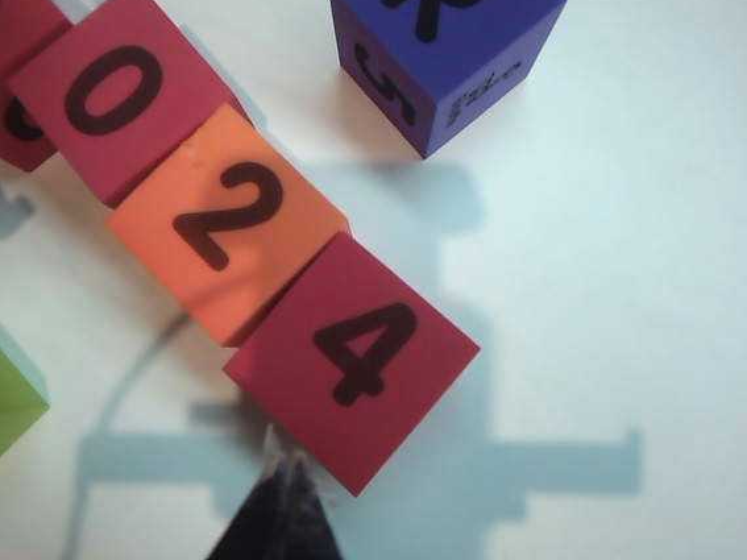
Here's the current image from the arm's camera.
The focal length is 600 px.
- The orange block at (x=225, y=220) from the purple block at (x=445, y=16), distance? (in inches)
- Approximately 3.5 in
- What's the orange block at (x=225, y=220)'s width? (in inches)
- Approximately 2.0 in
